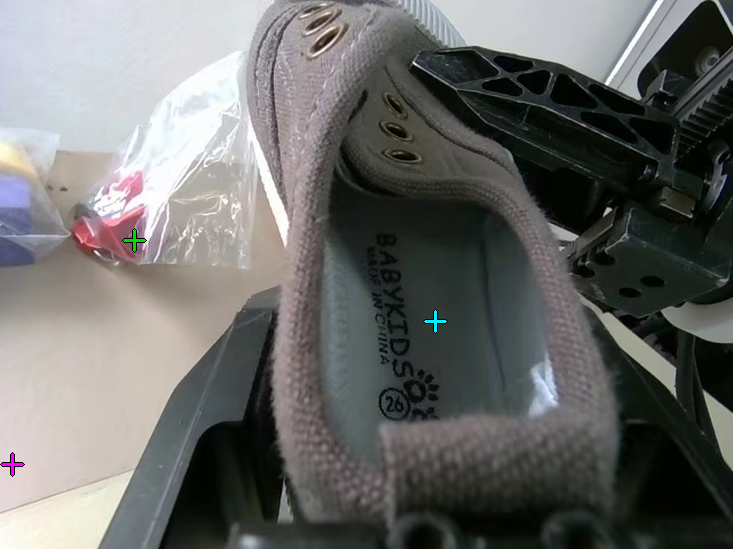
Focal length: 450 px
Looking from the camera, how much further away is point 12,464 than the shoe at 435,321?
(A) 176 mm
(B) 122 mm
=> B
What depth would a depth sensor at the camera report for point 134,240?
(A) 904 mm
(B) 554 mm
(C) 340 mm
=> C
